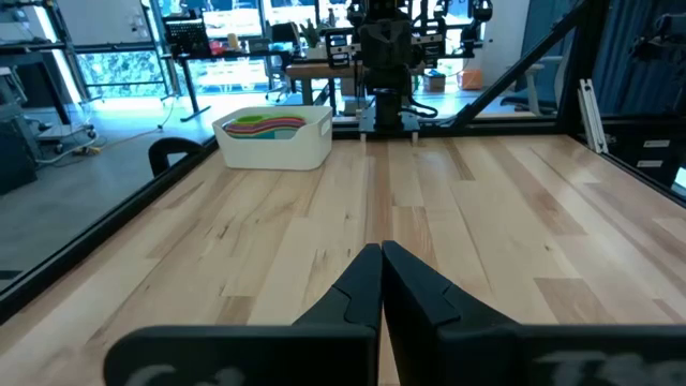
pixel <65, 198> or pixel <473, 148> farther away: pixel <65, 198>
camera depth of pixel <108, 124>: 3.924 m
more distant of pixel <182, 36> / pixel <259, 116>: pixel <182, 36>
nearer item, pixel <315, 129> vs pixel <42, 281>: pixel <42, 281>
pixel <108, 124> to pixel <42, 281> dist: 4.387 m
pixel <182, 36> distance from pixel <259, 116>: 3.396 m
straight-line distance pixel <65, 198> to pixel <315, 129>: 2.838 m
